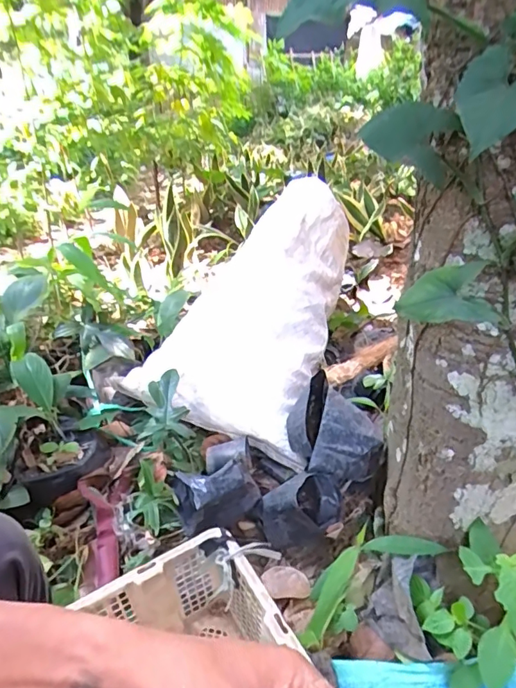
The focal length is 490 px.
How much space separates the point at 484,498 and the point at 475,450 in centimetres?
8.0

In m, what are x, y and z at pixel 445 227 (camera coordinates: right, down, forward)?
(0.210, -0.131, 0.553)

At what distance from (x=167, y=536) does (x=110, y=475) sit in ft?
0.60

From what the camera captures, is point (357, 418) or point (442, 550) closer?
point (442, 550)

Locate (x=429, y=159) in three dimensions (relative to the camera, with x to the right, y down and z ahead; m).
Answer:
(0.162, -0.175, 0.467)

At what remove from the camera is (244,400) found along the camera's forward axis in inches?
39.29

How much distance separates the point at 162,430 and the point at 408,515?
1.479 ft

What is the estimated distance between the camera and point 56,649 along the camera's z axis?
0.863 ft

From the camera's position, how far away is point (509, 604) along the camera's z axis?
1.916 ft

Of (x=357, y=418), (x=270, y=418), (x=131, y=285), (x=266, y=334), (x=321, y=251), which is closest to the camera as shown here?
(x=357, y=418)

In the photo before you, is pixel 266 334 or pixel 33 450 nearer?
pixel 33 450

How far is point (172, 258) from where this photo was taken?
159.9 centimetres

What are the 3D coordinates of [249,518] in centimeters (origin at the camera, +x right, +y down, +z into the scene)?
(-1.6, 32.2, 90.9)

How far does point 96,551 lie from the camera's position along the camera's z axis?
817 mm

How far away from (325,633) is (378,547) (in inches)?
5.92

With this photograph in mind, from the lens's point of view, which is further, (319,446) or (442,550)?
(319,446)

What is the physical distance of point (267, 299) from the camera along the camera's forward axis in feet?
3.66

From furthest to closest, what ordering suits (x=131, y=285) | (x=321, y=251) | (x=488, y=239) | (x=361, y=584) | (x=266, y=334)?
(x=131, y=285) > (x=321, y=251) > (x=266, y=334) > (x=361, y=584) > (x=488, y=239)

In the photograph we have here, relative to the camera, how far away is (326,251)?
121.2 cm

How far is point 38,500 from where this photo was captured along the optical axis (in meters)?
0.86

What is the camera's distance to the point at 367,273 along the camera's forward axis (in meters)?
1.77

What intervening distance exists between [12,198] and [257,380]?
182.2 cm

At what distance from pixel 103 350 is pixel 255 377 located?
332 mm
